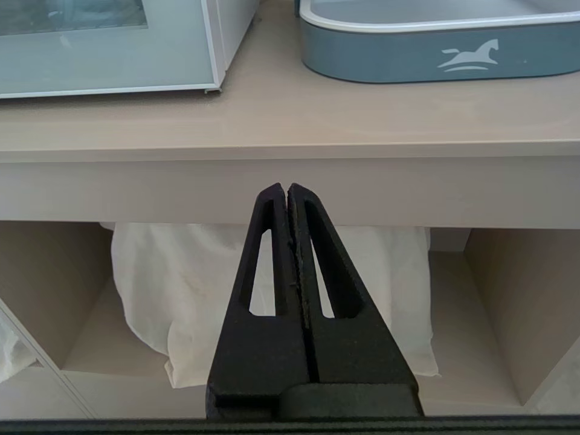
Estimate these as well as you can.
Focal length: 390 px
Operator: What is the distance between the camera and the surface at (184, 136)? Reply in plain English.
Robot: The surface at (184, 136) has a depth from the camera of 36.8 cm.
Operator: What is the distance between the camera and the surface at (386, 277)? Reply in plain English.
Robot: The surface at (386, 277) has a depth from the camera of 57.6 cm.
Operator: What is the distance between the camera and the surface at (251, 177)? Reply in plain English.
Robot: The surface at (251, 177) has a depth from the camera of 37.6 cm.
